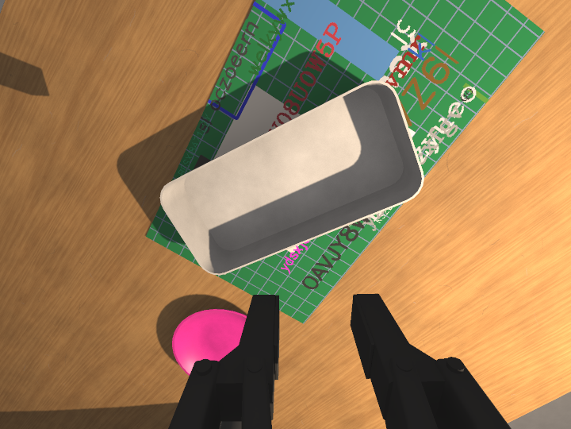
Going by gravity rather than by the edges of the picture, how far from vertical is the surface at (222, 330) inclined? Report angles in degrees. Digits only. 90
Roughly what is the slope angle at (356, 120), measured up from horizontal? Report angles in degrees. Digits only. 0
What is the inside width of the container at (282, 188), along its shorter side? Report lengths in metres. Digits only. 0.107
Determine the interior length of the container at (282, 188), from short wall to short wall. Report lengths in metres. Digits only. 0.235
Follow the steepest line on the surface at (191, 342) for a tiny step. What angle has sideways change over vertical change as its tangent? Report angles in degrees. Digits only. 56
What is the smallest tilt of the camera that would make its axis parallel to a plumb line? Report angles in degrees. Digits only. 21
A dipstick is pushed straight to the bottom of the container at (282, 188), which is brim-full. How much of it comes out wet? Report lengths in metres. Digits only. 0.053
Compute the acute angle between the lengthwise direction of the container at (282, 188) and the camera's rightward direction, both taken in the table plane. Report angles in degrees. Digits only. 26
